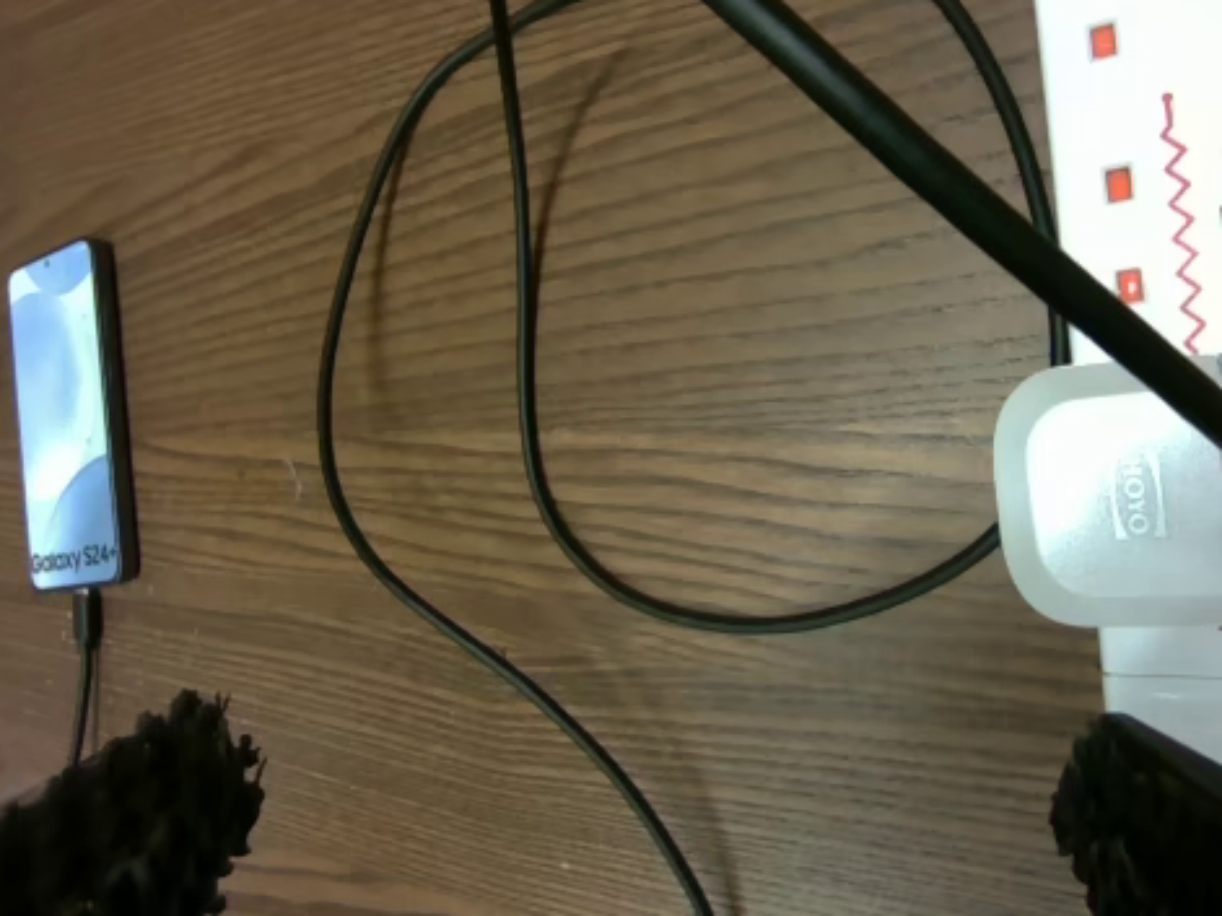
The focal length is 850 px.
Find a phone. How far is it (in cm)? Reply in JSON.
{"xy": [63, 291], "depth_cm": 38.7}
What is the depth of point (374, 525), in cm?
31.2
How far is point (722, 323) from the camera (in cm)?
24.9
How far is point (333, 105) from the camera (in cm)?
32.3
